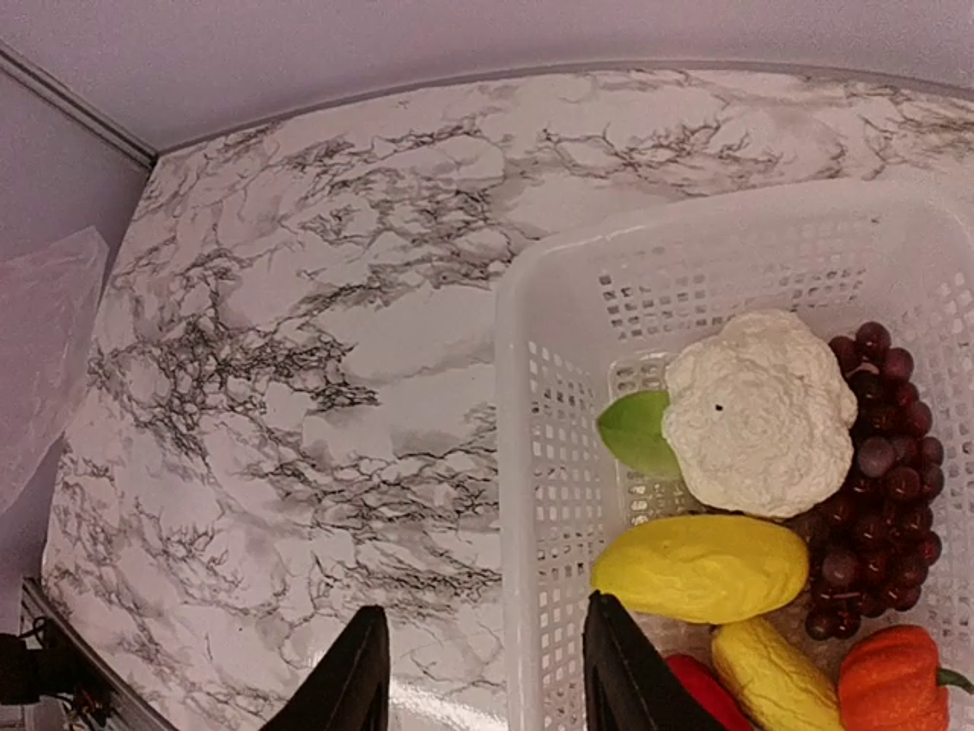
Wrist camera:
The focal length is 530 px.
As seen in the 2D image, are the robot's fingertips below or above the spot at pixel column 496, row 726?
above
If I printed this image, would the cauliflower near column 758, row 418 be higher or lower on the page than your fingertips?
higher
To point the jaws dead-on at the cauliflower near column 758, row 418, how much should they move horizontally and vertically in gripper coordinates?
right by 13.4 centimeters; down by 3.4 centimeters
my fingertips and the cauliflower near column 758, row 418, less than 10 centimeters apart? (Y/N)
N
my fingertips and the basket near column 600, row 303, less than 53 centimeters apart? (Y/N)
Y
